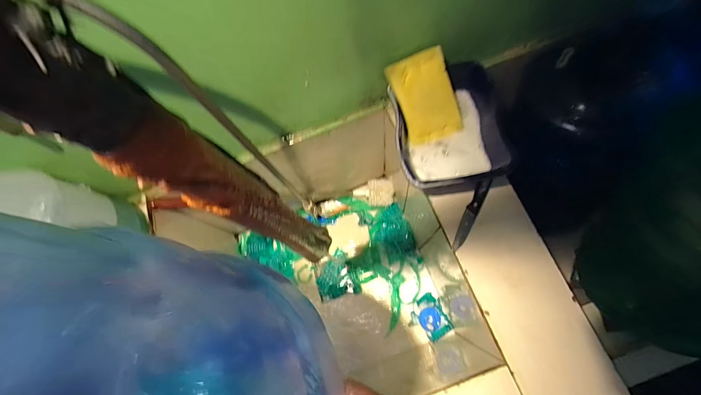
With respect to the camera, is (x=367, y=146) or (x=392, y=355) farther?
(x=367, y=146)

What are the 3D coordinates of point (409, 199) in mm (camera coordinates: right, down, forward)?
(168, 5, 865)

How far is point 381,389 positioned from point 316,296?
11.14 inches

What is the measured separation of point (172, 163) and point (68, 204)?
0.406m

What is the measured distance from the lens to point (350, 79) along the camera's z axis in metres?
0.513

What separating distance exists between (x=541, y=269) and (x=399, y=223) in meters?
0.414

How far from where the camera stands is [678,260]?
18.34 inches

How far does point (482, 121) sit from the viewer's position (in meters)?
0.518

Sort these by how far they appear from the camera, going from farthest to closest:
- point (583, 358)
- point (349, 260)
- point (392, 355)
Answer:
point (349, 260), point (392, 355), point (583, 358)

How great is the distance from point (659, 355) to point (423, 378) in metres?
0.459

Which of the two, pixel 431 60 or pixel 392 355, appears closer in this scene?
pixel 431 60

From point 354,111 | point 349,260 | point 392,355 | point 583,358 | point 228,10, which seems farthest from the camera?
point 349,260

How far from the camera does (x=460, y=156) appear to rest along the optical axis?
0.509 m

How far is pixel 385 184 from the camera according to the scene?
0.862 meters

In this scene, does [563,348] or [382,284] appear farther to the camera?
[382,284]

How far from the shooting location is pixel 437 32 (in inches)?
18.42

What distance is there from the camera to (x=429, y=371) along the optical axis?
0.762m

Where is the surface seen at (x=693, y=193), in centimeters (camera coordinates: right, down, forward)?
(41.1, -0.5, 36.3)

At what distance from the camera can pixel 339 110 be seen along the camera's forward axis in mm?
574

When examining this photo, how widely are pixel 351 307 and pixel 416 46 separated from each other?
66.2 centimetres

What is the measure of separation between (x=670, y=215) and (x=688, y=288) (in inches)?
6.65

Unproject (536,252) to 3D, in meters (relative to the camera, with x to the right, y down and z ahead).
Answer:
(0.294, 0.087, 0.480)

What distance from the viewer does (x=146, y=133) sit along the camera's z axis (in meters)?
0.121
